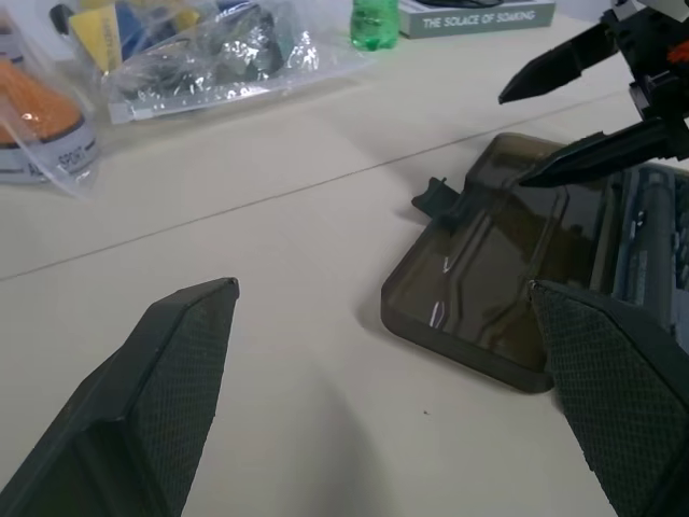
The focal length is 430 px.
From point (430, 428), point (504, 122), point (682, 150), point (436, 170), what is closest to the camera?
point (430, 428)

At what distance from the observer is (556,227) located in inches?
9.15

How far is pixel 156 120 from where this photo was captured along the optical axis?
1.166ft

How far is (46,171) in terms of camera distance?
0.861 feet

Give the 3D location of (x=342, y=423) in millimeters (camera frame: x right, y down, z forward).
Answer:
(0, 59, 151)

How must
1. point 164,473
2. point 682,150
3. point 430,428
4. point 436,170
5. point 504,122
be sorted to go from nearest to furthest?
point 164,473
point 430,428
point 682,150
point 436,170
point 504,122

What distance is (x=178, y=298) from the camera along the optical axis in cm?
8.2

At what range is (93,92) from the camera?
39.5cm

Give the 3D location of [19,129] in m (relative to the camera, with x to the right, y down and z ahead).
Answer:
(-0.193, -0.078, 0.250)

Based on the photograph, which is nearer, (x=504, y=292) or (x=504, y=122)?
(x=504, y=292)

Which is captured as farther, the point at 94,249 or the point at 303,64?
the point at 303,64

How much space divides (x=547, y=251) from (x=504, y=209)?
3.9 centimetres

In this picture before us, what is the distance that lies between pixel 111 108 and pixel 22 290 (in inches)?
6.31

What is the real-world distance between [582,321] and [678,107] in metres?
0.178

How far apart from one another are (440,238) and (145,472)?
186mm

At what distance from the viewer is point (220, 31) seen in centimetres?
36.1

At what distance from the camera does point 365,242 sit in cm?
23.0

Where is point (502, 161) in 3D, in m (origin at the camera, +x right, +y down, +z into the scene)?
(0.109, -0.067, 0.287)

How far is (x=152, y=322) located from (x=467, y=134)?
31.5 centimetres

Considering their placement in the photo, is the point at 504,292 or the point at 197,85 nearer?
the point at 504,292

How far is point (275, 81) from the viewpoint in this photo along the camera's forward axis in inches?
14.45

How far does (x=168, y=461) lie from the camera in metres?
0.066

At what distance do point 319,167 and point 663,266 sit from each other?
20.4cm
